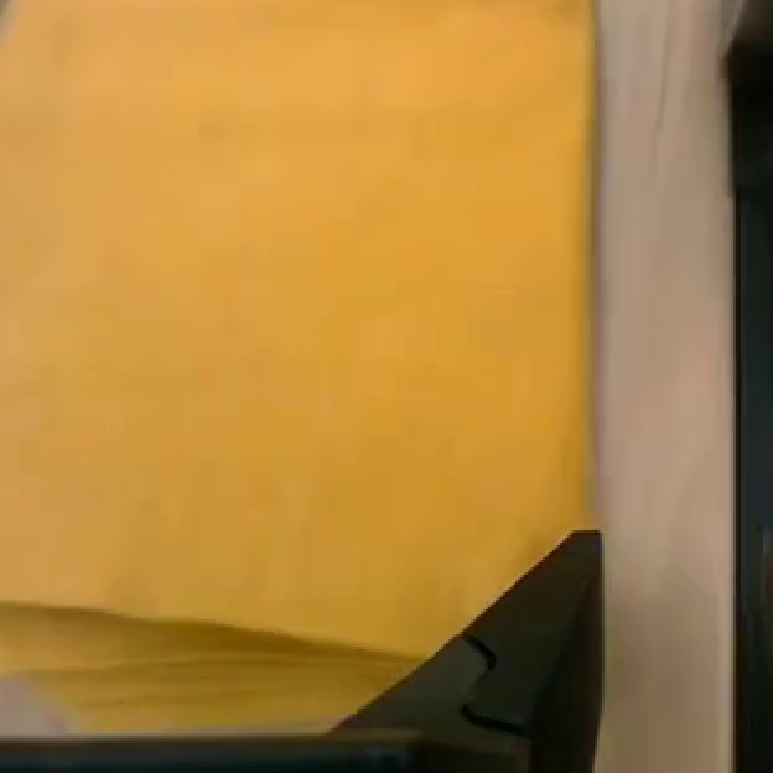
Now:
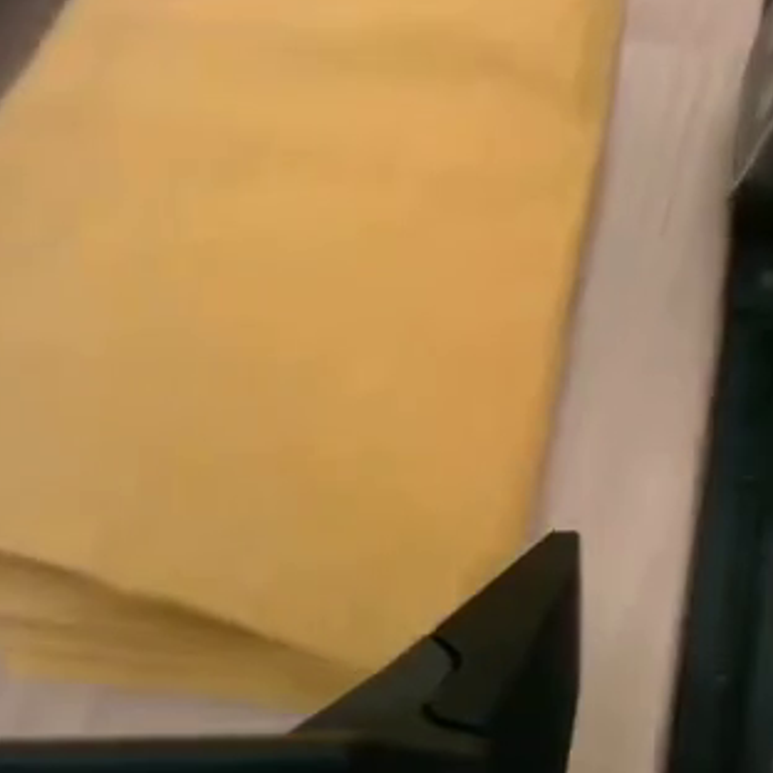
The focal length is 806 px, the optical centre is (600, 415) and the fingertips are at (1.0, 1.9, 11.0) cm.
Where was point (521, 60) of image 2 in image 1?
out of view
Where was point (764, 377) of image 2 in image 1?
out of view
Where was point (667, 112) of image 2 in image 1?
out of view
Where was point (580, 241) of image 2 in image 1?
[591, 151]
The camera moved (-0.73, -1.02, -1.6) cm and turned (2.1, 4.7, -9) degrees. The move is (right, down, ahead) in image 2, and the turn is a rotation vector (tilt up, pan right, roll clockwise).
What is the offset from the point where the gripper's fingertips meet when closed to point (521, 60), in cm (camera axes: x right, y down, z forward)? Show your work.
In image 1: out of view, so can't triangulate
Depth by eye ~ 18.9 cm
Right of the camera = (x - centre x) * depth / focal length = (521 - 600) * 18.9 / 806 = -1.9 cm
Down from the camera = (y - centre y) * depth / focal length = (60 - 415) * 18.9 / 806 = -8.3 cm
Offset = (right, down, depth) - fingertips = (-1.9, -8.3, 18.9) - (1.0, 1.9, 11.0) = (-2.9, -10.2, 7.9) cm
Between the fingers? no
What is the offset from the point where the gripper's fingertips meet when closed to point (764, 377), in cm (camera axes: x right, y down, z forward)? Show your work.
In image 1: out of view, so can't triangulate
Depth by eye ~ 16.7 cm
Right of the camera = (x - centre x) * depth / focal length = (764 - 600) * 16.7 / 806 = 3.4 cm
Down from the camera = (y - centre y) * depth / focal length = (377 - 415) * 16.7 / 806 = -0.8 cm
Offset = (right, down, depth) - fingertips = (3.4, -0.8, 16.7) - (1.0, 1.9, 11.0) = (2.4, -2.7, 5.7) cm
Between the fingers? no
